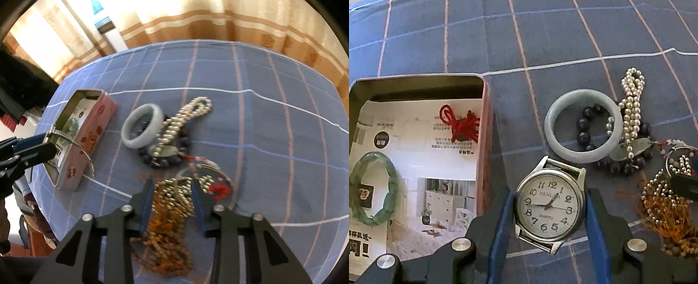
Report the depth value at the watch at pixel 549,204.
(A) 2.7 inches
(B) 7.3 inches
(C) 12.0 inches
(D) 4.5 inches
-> D
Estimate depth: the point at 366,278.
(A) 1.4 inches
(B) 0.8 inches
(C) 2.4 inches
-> C
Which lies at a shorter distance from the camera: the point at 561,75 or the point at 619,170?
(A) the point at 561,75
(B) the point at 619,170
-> B
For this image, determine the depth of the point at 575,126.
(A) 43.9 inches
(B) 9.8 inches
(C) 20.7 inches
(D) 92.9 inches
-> B
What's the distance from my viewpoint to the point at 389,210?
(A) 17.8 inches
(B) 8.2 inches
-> B
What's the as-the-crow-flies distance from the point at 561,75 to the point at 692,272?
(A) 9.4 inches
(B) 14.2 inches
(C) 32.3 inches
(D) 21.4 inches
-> A
